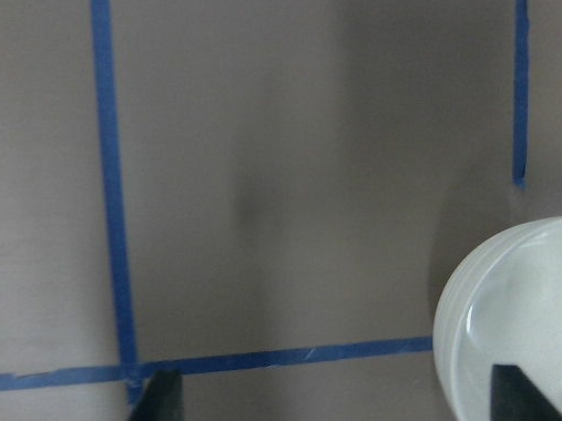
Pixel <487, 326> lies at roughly 33.3cm from the camera.
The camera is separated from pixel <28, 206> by 29.4cm.
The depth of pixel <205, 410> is 32.4cm.
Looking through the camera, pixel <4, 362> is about 30.5cm away.
